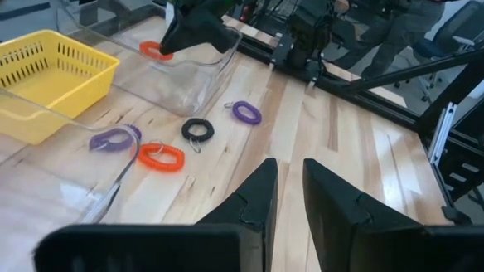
**Under 15 centimeters from my fingertips to the orange-red spring keychain at (150,148)?**
No

**In this picture, the black spring keychain at (196,139) is left of the gripper or right? Use a full sentence.**
To reach the black spring keychain at (196,139), the hand has to go left.

**Sideways, where's the purple spring keychain at (100,143) compared to the fingertips? Use a full sentence.**
Compared with the fingertips, the purple spring keychain at (100,143) sits off to the side by 22.8 centimeters left.

